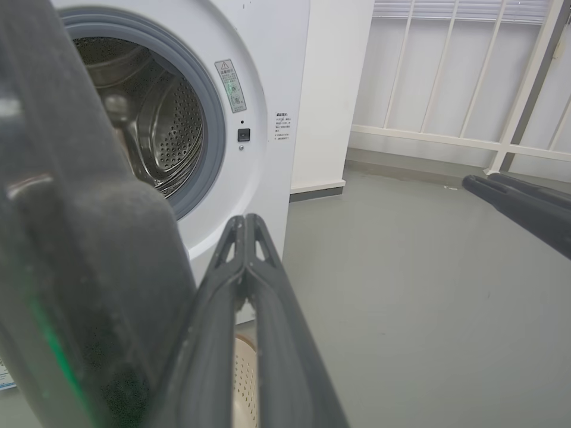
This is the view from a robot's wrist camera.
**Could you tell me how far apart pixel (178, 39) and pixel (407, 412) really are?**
Approximately 77.6 cm.

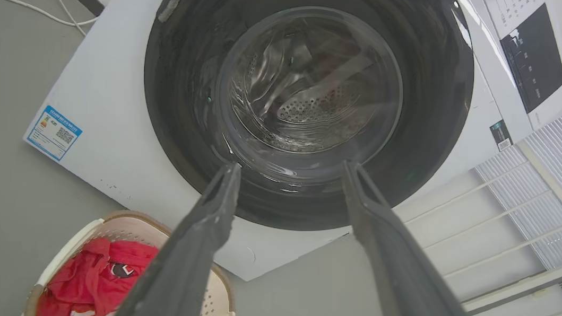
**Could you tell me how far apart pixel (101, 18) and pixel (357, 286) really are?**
Approximately 135.8 cm.

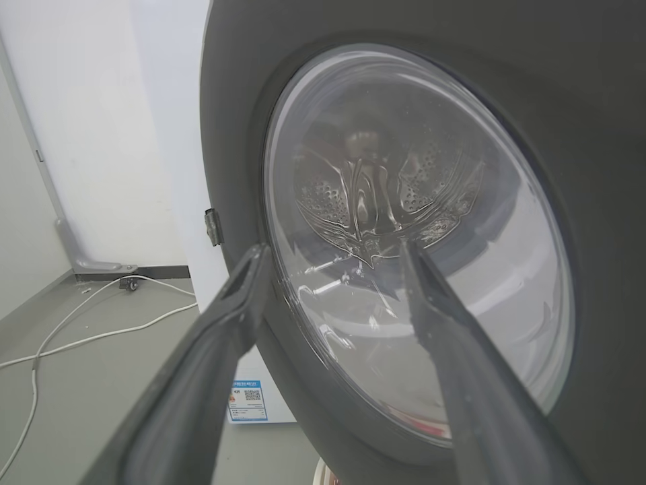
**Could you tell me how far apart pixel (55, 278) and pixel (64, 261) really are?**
Approximately 6.4 cm.

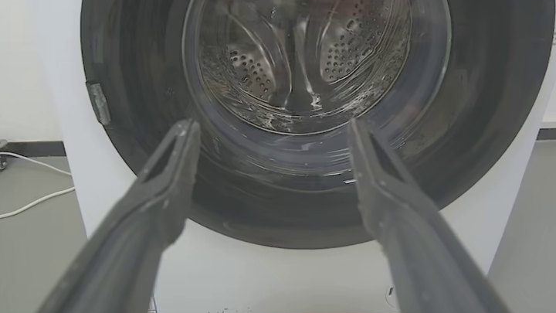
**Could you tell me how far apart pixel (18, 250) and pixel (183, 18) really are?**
Approximately 72.3 cm.

